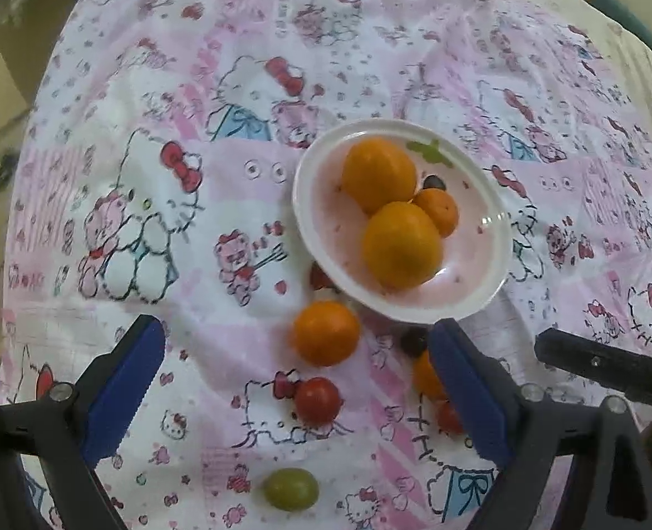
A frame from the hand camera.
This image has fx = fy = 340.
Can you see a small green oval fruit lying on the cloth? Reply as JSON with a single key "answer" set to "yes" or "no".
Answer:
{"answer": "yes"}
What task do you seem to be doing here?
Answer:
Putting fruit on a plate
How far is the point at (388, 330) from where the picture was taken? (in centimetres) Number only.
Answer:
24.8
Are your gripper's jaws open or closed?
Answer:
Open
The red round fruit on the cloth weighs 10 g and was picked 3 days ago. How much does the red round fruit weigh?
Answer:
The red round fruit weighs 10 g.
